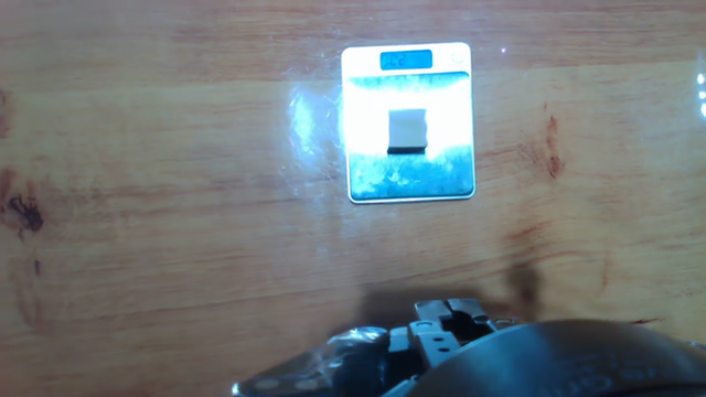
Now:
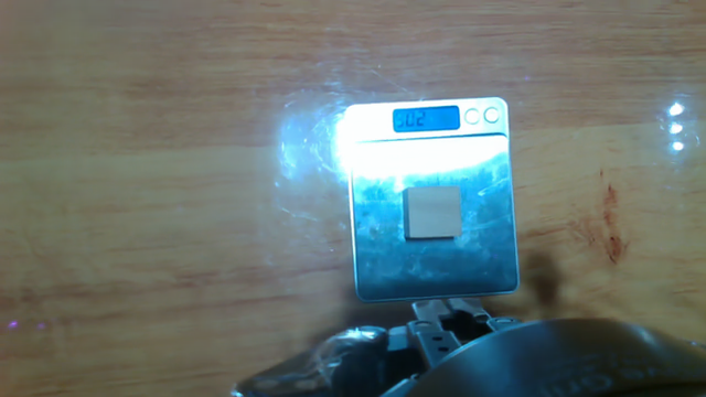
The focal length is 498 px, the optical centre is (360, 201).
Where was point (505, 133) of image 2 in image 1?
[468, 72]
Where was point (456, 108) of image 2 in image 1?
[429, 51]
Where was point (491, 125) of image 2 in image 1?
[457, 65]
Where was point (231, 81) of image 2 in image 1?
[253, 29]
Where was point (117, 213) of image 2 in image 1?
[165, 132]
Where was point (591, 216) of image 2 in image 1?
[536, 140]
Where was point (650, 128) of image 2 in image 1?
[586, 70]
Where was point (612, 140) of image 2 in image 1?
[555, 79]
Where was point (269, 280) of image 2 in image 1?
[282, 186]
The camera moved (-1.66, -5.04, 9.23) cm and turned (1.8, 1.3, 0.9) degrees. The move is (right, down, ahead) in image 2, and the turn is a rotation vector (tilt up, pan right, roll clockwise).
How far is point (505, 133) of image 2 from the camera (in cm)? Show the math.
In image 1: (468, 72)
Lens distortion: small
With the camera's turn undone = (468, 72) rotated by (-1.8, -1.3, -0.9) degrees = (454, 88)
Shift in x = 454 − 505 = -51 px
Pixels from centre = 454 − 360 = 94 px
Depth = (focal length × move right − pixels from centre × move ahead) / shift = (498 × (-1.66) − 94 × 9.23) / (-51) = (-826.68 − 867.62) / (-51) = -1694.3 / (-51) = 33.2 cm
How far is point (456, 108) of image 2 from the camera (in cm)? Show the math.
In image 1: (429, 51)
Lens distortion: small
With the camera's turn undone = (429, 51) rotated by (-1.8, -1.3, -0.9) degrees = (415, 67)
Shift in x = 415 − 456 = -41 px
Pixels from centre = 415 − 360 = 55 px
Depth = (focal length × move right − pixels from centre × move ahead) / shift = (498 × (-1.66) − 55 × 9.23) / (-41) = (-826.68 − 507.65) / (-41) = -1334.33 / (-41) = 32.5 cm
